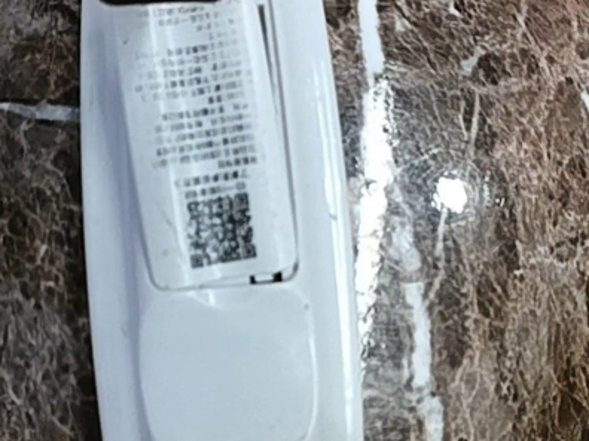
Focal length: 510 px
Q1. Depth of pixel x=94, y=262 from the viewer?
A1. Around 84 mm.

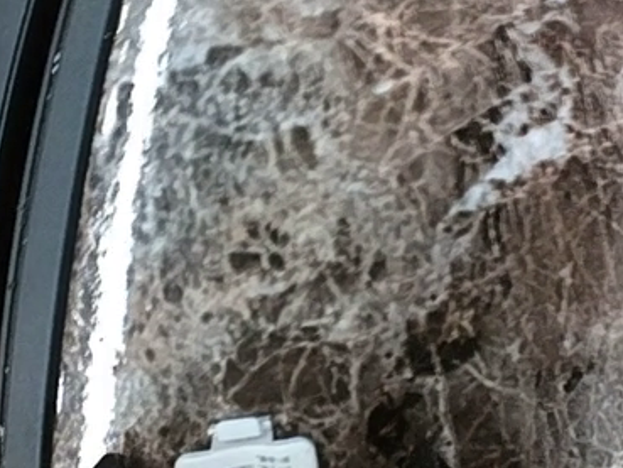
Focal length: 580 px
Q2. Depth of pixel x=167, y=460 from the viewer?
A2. Around 98 mm.

